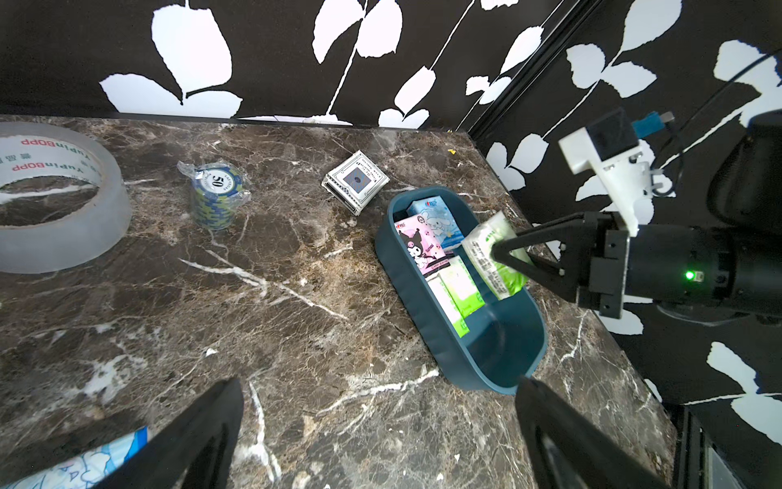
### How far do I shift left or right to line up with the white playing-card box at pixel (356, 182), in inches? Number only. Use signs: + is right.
-1.6

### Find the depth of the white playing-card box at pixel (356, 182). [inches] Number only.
15.5

